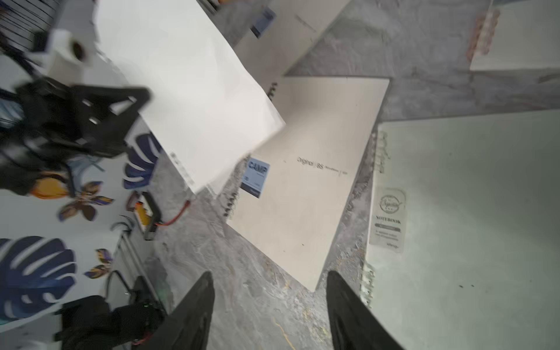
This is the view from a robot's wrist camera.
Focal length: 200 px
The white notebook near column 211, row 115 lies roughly 194 millimeters from the fingertips.
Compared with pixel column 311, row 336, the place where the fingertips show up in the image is higher.
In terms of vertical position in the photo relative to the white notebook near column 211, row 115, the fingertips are further down.
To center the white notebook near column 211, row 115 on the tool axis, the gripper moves 75 millimeters to the left and 39 millimeters up.
